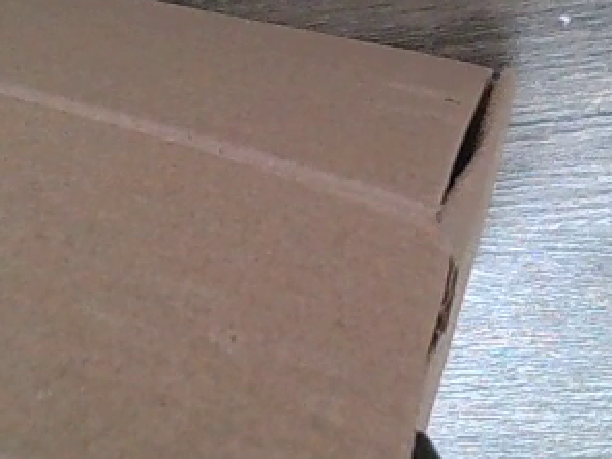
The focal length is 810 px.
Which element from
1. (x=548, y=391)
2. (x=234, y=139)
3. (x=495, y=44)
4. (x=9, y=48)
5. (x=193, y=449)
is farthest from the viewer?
(x=548, y=391)

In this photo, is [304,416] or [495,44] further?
[495,44]

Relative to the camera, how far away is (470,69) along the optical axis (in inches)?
6.71

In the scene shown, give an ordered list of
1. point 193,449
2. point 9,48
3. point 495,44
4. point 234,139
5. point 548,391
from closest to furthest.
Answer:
point 193,449
point 234,139
point 9,48
point 495,44
point 548,391

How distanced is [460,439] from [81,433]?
0.495ft

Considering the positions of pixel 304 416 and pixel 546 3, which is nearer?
pixel 304 416

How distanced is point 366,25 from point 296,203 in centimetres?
8.1

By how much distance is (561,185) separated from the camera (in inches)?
7.03

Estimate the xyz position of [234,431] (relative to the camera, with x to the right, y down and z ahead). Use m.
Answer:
(-0.007, 0.019, 0.077)

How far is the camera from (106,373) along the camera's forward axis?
0.267ft

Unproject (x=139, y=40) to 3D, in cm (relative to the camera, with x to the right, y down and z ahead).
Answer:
(-3.3, -3.8, 16.1)

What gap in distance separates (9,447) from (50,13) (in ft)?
0.39

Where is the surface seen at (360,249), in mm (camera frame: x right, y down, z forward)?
(7, 2, 103)

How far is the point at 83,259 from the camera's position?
0.314 feet

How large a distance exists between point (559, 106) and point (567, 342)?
0.189 feet

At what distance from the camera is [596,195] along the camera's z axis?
17.7 centimetres

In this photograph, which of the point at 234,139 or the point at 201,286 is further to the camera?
the point at 234,139

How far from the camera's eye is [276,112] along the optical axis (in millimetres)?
137

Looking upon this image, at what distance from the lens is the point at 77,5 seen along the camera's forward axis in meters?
0.18

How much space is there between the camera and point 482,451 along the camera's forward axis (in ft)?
0.69

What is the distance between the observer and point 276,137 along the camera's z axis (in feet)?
0.42

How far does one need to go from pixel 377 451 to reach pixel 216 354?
2.0 cm

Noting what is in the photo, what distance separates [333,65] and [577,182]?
0.06 metres
